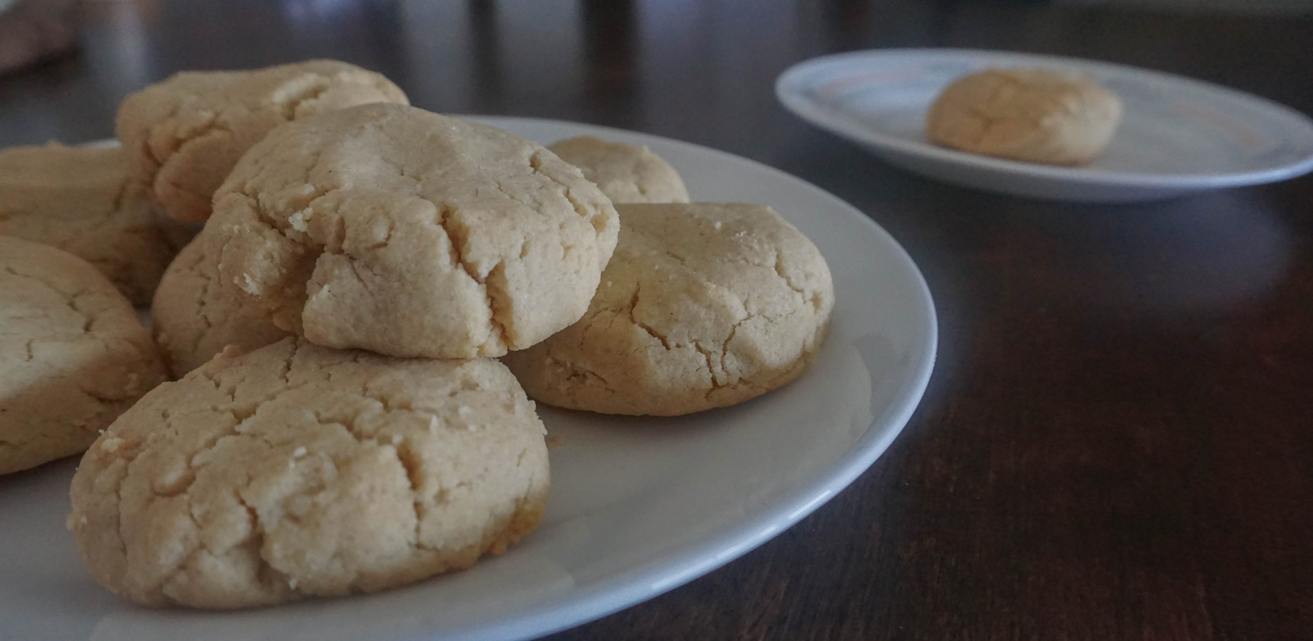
Input: The length of the pale beige cookie at (309, 477) is what, in millimeters? Tell me briefly.
Output: 63 millimeters.
Input: Depth estimate for the pale beige cookie at (309, 477), please. I need it in millimeters. Tell me briefly.
Output: Roughly 127 millimeters.
